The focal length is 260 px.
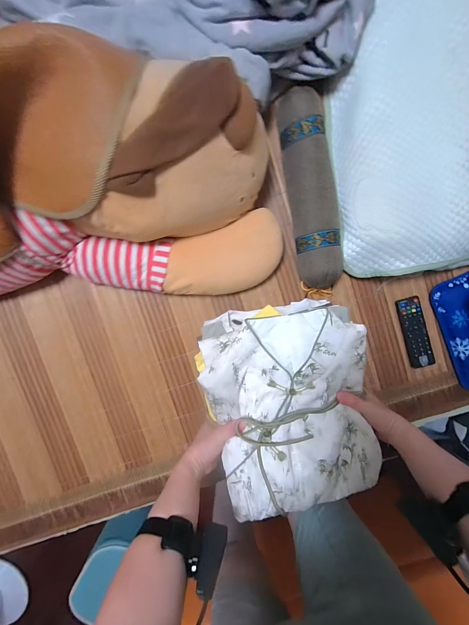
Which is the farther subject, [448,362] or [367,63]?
[448,362]

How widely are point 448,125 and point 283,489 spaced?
0.669m

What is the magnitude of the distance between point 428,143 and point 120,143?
511mm

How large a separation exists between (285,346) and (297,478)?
197 millimetres

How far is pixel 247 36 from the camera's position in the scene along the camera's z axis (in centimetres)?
41.9

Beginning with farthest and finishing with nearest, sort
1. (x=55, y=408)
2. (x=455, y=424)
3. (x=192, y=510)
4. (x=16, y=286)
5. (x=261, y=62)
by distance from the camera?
(x=455, y=424)
(x=55, y=408)
(x=16, y=286)
(x=261, y=62)
(x=192, y=510)

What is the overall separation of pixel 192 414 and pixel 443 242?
60.9 centimetres

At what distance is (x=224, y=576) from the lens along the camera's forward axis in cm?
57.0

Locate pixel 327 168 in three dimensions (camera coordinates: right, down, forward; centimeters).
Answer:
(17.3, -26.8, 48.8)

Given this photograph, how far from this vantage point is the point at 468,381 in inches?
22.76

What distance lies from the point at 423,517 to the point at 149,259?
56.6cm

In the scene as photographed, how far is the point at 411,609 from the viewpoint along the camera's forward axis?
38.6 cm

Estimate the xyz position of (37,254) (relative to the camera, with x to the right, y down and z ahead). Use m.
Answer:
(-0.343, -0.102, 0.456)

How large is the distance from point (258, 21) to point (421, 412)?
80.3cm

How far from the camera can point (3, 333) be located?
1.861ft

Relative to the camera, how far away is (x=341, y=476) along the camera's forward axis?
422 millimetres

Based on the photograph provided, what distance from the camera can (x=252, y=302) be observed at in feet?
1.868

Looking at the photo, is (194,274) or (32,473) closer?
(194,274)

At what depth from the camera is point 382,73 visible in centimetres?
45.0

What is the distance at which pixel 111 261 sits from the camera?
19.07 inches

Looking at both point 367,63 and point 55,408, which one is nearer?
point 367,63

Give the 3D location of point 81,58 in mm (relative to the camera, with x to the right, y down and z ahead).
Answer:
(-198, -330, 339)

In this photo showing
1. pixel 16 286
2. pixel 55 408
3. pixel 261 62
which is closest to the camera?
pixel 261 62
